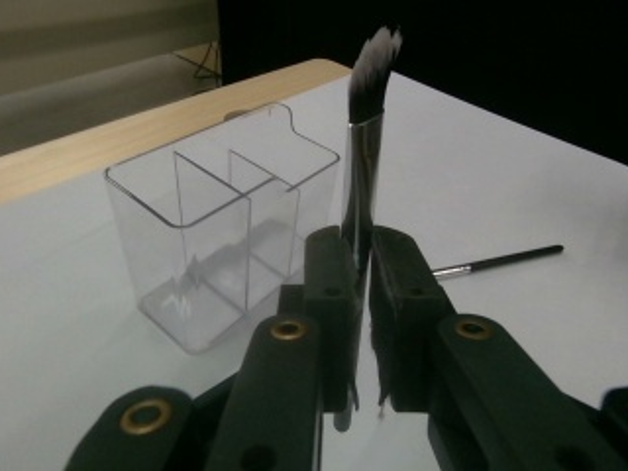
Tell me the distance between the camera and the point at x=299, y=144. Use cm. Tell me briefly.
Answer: Maybe 28.4cm.
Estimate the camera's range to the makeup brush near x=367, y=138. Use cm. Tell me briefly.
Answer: Around 8.3cm.
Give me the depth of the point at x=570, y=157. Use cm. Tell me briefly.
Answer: Approximately 49.3cm.
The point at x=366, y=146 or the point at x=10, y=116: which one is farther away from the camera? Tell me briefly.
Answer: The point at x=10, y=116, by depth.
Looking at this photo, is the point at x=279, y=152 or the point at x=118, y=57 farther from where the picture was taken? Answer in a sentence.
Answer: That's the point at x=118, y=57.
